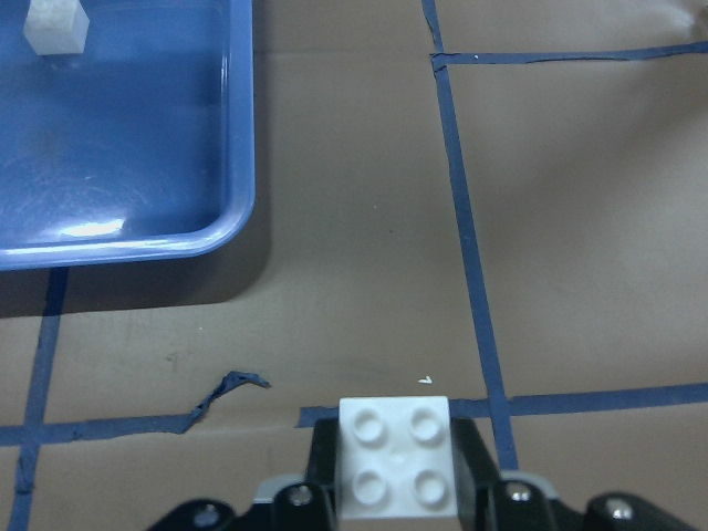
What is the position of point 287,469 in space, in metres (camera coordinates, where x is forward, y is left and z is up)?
(0.253, 0.034, -0.100)

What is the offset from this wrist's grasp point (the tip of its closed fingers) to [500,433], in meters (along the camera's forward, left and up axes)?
(0.103, -0.062, -0.028)

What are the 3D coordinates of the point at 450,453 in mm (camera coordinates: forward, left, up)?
(144, -26, -52)

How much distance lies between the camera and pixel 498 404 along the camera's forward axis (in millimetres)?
269

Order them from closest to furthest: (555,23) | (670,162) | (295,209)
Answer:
(295,209) < (670,162) < (555,23)

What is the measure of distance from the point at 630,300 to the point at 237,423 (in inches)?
8.97

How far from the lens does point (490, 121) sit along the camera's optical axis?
0.34m

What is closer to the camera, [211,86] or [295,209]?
[295,209]

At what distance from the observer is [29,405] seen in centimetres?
26.2

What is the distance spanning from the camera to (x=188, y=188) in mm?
314

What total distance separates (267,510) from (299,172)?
9.56 inches

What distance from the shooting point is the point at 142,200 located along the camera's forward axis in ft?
1.02

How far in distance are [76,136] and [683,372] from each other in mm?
386

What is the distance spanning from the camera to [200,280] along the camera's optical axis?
29.2cm

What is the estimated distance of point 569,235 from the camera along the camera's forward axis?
0.31m

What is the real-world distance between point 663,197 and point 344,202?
0.659 feet

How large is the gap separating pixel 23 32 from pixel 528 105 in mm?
342

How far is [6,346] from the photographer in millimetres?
273

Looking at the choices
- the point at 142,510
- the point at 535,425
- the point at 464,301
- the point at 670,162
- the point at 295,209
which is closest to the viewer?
the point at 142,510

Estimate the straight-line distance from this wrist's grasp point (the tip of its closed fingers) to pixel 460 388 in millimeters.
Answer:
120

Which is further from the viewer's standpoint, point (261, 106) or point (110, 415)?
point (261, 106)

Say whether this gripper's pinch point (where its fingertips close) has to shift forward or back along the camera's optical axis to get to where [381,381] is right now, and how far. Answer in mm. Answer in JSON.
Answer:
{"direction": "forward", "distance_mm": 112}

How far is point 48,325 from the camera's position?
0.28m

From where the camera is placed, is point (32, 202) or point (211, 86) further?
point (211, 86)

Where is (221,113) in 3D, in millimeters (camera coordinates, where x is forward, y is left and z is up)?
(338, 88, 100)

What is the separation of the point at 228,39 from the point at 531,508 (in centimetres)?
31.7

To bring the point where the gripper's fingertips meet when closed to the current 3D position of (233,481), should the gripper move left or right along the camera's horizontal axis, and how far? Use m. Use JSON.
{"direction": "left", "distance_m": 0.071}
